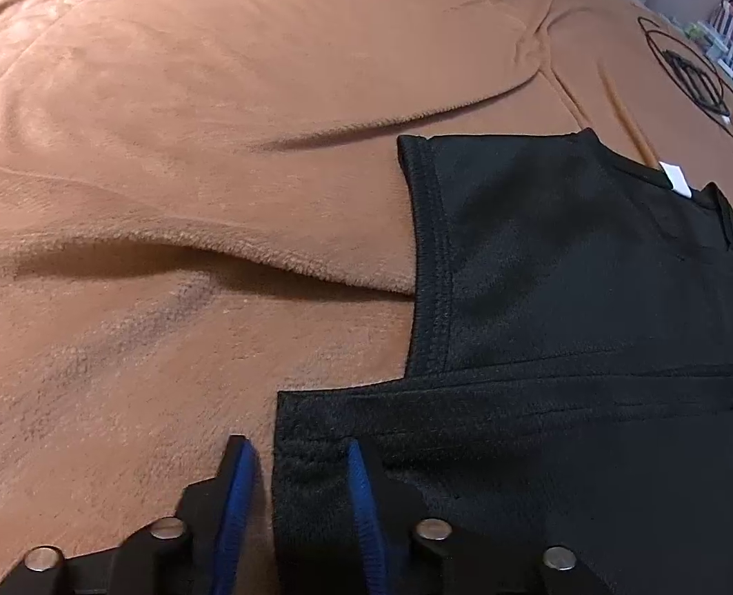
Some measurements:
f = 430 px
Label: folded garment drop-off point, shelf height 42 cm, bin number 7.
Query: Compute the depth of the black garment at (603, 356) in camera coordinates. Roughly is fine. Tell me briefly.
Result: Looks like 14 centimeters.
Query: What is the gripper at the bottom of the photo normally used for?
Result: It is normally used for grasping and moving objects.
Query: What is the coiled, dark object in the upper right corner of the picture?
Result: Cable
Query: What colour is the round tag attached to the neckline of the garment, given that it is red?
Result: White
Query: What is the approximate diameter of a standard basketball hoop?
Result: About 46 centimetres (18 inches)
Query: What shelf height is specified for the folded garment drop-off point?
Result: 42 cm
